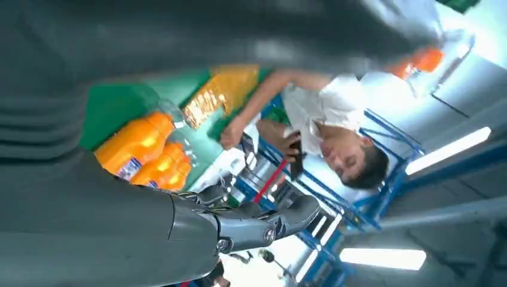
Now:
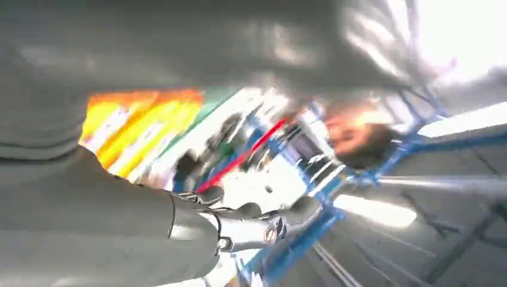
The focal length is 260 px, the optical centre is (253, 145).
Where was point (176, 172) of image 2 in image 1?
hidden
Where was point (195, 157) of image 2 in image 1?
hidden
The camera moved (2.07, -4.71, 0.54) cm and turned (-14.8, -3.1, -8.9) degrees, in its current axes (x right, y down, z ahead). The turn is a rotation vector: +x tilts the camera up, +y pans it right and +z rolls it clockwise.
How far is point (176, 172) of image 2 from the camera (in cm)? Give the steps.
In image 1: hidden, so can't triangulate
Estimated depth ≈ 108.6 cm
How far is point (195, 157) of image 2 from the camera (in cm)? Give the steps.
In image 1: hidden, so can't triangulate
Estimated depth ≈ 104.7 cm
